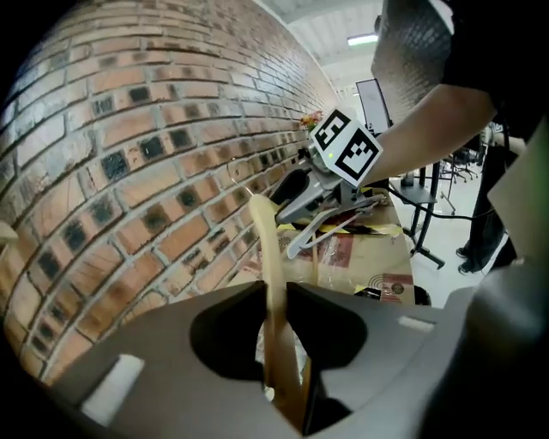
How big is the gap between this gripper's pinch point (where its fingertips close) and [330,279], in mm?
191

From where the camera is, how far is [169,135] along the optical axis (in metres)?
0.191

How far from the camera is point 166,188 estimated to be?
7.98 inches

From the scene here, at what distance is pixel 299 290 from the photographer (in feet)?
0.280

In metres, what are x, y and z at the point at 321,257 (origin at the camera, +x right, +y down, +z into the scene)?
(0.122, 0.097, 0.303)

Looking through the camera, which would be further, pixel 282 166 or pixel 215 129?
pixel 282 166

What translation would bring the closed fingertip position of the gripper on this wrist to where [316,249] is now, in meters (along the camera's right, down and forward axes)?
(0.109, 0.030, 0.218)

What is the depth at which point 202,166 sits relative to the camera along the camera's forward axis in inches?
10.15

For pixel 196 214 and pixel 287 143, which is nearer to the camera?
pixel 196 214

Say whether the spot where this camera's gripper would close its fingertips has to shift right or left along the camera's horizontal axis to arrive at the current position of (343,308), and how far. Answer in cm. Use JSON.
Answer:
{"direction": "right", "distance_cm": 2.8}

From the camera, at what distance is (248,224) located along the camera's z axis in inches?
14.77

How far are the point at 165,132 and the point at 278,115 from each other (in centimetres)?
47.4

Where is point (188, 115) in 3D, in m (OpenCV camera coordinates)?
(-0.187, -0.232, 0.212)

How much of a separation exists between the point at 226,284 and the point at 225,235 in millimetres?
132

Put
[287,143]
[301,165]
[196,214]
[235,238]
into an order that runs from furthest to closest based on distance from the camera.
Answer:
[287,143] > [235,238] > [196,214] > [301,165]

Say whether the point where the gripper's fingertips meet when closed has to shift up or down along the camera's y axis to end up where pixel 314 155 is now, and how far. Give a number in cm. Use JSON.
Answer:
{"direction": "up", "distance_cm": 14.9}

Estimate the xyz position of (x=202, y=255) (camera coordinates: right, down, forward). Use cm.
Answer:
(-15.7, 8.2, 26.4)

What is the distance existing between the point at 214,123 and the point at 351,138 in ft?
1.034

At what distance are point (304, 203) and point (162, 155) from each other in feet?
0.909

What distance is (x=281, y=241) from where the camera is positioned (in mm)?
410

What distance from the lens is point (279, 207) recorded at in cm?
24.4

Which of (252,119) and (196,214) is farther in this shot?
(252,119)

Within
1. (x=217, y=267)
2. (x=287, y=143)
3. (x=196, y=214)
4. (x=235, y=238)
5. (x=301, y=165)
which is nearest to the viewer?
(x=301, y=165)

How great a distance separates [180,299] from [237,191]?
29.5 cm

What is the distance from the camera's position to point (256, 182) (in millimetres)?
398

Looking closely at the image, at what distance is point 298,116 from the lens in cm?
64.1

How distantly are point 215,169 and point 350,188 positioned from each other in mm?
285
